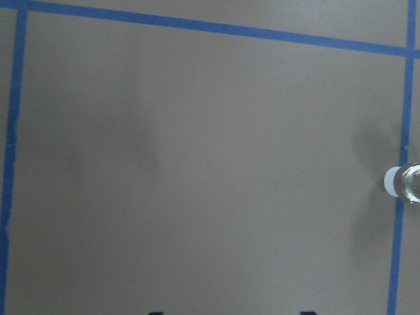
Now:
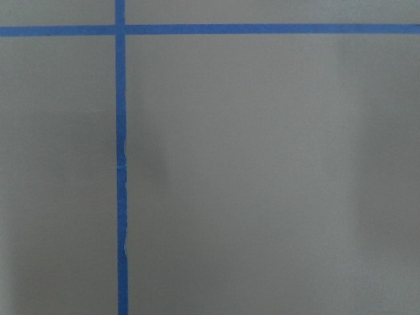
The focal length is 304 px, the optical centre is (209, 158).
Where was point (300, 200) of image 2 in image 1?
[195, 196]
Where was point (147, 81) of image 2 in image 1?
[51, 60]
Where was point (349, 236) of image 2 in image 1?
[240, 236]
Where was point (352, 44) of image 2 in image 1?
[261, 49]
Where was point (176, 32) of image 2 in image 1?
[86, 15]
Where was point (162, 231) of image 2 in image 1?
[51, 215]
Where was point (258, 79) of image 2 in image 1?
[166, 73]
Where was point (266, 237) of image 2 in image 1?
[158, 230]
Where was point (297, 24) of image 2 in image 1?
[210, 23]
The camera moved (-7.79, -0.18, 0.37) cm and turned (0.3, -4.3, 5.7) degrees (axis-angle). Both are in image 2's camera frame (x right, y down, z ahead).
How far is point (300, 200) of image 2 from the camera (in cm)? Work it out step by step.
In image 1: (195, 196)
Lens distortion: small
With the camera's turn undone = (195, 196) rotated by (-0.3, 4.3, -5.7) degrees = (222, 198)
Disparity in x = 222 - 300 = -78 px
Pixels from centre = 222 - 209 = 13 px
Depth = (focal length * move right - pixels from centre * move ahead) / disparity = (304 * (-7.79) - 13 * 0.37) / (-78) = (-2368.16 - 4.81) / (-78) = -2372.97 / (-78) = 30.4 cm
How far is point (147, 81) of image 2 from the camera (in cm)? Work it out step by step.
In image 1: (51, 60)
Lens distortion: small
With the camera's turn undone = (51, 60) rotated by (-0.3, 4.3, -5.7) degrees = (71, 80)
Disparity in x = 71 - 147 = -76 px
Pixels from centre = 71 - 209 = -138 px
Depth = (focal length * move right - pixels from centre * move ahead) / disparity = (304 * (-7.79) - (-138) * 0.37) / (-76) = (-2368.16 - (-51.06)) / (-76) = -2317.1 / (-76) = 30.5 cm
